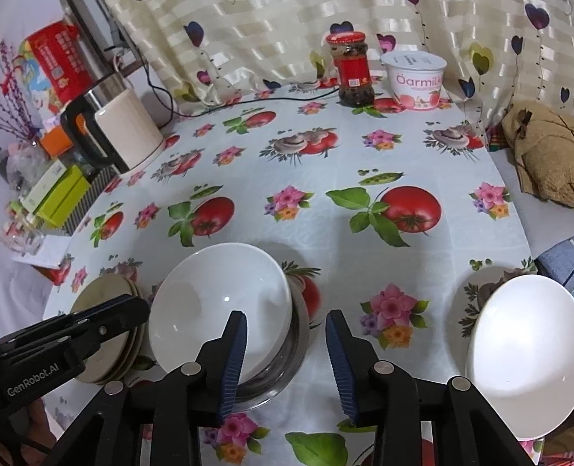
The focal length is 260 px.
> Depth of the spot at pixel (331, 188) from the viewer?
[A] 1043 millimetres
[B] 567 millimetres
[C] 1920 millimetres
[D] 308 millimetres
[D]
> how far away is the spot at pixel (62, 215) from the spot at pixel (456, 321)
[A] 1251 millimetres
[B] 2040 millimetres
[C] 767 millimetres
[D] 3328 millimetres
[C]
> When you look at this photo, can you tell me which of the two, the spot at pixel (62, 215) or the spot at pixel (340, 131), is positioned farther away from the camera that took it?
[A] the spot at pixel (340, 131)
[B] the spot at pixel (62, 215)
[B]
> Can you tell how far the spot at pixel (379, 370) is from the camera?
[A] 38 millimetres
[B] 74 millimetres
[B]
